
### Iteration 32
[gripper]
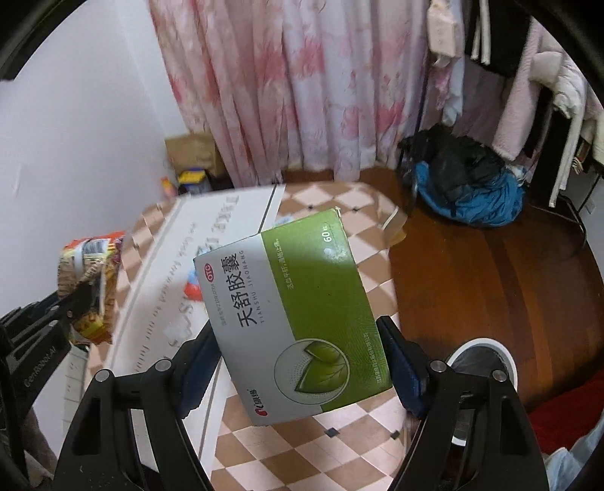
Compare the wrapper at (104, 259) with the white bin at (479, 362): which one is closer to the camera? the wrapper
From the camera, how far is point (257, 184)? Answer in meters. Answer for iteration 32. 1.031 meters
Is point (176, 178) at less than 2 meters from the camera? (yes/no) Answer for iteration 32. yes

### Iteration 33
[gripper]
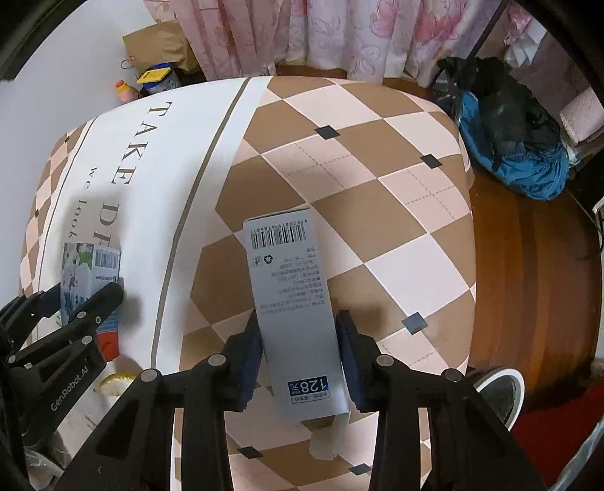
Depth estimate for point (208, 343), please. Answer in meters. 0.130 meters
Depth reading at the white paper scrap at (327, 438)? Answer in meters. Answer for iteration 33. 0.115 meters
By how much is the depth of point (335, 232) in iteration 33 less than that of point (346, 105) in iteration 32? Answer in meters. 0.611 meters
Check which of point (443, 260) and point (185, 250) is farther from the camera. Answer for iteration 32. point (443, 260)
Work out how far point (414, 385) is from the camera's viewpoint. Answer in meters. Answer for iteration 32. 0.064 meters
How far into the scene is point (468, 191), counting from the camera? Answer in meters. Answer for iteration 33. 0.143 meters
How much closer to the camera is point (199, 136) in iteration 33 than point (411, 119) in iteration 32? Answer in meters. 0.668 meters
